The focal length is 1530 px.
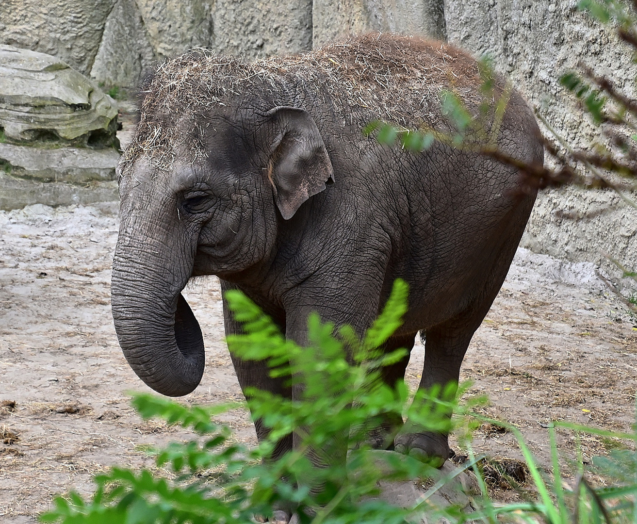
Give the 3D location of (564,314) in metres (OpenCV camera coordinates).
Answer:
(2.29, 0.49, 14.17)

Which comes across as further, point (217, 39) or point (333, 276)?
point (217, 39)

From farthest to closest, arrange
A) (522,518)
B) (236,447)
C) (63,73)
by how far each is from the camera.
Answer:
(63,73), (522,518), (236,447)

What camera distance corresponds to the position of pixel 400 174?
6.62 metres

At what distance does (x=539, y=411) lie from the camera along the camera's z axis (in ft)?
32.7

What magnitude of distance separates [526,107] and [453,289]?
1.10 m

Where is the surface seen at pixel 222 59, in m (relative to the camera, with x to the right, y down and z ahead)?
(-0.39, -0.83, 6.27)

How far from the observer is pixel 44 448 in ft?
27.6

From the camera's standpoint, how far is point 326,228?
625 cm

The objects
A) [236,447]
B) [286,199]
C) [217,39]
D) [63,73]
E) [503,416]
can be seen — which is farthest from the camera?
[217,39]

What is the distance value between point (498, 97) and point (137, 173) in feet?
7.39

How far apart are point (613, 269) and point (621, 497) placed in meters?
12.0

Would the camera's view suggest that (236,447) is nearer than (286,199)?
Yes

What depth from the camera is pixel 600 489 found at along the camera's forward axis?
2.46 meters

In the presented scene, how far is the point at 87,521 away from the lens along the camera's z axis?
1427 mm

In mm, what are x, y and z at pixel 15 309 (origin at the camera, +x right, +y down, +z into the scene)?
(-2589, 404, 13070)

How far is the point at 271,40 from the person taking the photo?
24.3 metres

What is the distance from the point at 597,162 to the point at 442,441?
250 inches

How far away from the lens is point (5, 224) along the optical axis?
17484 millimetres

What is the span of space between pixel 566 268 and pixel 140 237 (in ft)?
34.9

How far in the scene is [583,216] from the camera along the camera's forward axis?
233cm

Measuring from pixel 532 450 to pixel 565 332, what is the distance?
469 cm
